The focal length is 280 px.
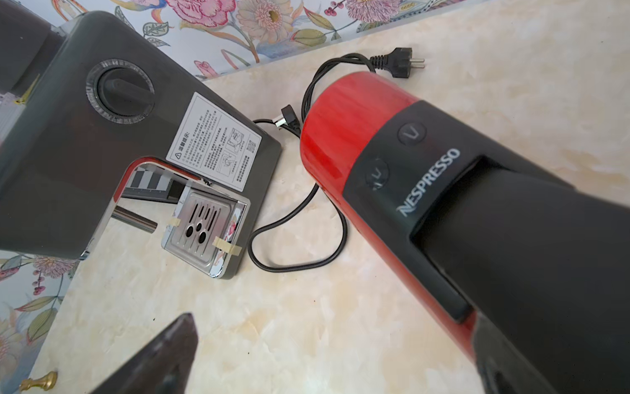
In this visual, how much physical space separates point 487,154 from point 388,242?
0.169 feet

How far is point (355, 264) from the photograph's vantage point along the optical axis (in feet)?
1.096

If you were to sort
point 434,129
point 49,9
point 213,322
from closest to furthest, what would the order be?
point 434,129
point 213,322
point 49,9

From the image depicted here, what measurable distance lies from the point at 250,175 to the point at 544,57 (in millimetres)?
385

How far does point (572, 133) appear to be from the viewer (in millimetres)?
250

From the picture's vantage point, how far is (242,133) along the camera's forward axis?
1.270 feet

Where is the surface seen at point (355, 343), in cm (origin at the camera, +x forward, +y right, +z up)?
(31.0, 4.4, -14.4)

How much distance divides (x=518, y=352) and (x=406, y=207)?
55 millimetres

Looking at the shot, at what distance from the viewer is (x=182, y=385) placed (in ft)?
0.301

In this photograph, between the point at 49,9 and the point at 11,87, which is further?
the point at 49,9

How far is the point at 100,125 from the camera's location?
0.878ft

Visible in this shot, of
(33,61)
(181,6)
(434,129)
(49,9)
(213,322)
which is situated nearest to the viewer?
(434,129)

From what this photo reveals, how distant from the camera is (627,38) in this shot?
24.5cm

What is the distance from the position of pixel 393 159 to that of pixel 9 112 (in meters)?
0.339

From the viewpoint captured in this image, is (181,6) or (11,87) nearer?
(11,87)

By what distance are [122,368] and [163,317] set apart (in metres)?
0.488

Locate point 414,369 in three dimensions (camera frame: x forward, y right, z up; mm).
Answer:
(272, 95, -150)

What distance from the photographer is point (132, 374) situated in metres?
0.073

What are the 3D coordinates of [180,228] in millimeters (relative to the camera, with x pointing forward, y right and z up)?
(483, -218, -45)

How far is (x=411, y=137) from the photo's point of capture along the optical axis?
0.402 ft

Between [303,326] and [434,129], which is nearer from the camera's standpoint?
[434,129]

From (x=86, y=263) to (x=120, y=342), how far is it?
27.0 centimetres

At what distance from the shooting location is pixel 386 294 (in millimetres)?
306
